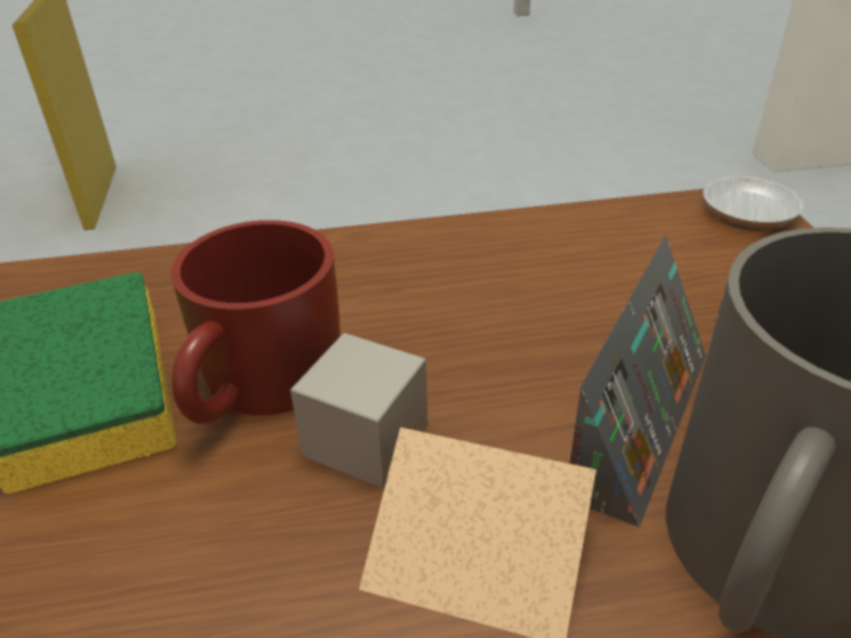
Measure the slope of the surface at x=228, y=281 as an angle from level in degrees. 88 degrees.
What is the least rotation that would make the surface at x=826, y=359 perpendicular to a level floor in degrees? 0 degrees.
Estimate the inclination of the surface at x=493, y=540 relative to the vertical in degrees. 57 degrees.
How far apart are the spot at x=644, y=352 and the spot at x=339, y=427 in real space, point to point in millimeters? 130 mm.
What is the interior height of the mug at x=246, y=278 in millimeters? 60 mm.
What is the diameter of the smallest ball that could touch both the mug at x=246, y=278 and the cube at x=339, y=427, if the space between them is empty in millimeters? 10 mm.
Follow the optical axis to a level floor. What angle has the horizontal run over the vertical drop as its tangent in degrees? 52 degrees.
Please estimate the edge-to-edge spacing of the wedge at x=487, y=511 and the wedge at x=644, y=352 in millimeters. 9 mm.
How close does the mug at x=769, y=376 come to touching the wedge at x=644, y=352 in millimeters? 6 mm.
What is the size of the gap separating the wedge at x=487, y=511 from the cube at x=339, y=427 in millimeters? 6 mm.
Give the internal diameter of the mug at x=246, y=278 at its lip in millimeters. 64 mm.
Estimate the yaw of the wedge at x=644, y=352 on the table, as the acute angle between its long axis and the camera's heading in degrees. 30 degrees.
